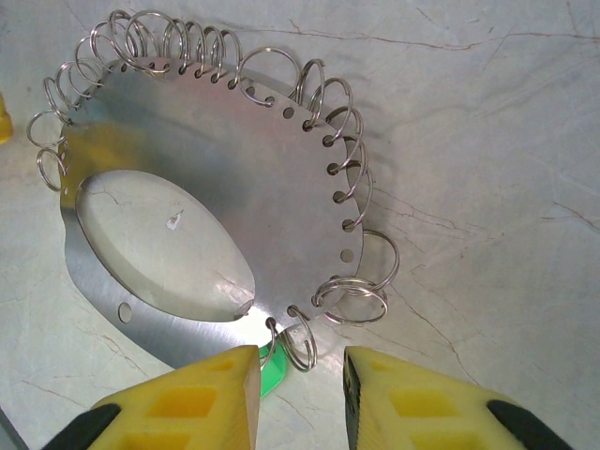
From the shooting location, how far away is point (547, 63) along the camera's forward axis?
4.06 inches

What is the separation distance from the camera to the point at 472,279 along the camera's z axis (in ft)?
0.362

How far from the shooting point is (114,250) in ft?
0.584

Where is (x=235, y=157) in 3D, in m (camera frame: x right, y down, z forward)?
(-0.023, -0.026, 0.139)

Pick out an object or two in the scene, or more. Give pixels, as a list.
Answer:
- keyring [235,187]

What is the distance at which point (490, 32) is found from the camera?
109 millimetres

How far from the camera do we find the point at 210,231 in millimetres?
153

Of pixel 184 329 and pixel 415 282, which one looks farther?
pixel 184 329

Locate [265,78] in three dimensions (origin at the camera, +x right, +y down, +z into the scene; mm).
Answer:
(-12, -58, 143)

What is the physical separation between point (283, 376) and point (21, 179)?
0.194 meters

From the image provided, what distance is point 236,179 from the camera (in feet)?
0.453

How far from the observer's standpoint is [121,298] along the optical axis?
0.174 m

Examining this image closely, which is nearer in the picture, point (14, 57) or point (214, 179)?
point (214, 179)

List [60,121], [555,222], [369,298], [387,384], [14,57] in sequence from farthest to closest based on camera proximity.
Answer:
[14,57] → [60,121] → [369,298] → [555,222] → [387,384]

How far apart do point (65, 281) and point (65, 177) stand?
0.181 feet

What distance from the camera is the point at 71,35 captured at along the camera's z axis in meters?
0.196

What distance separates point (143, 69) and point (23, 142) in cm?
10.5

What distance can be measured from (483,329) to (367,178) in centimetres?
5.9
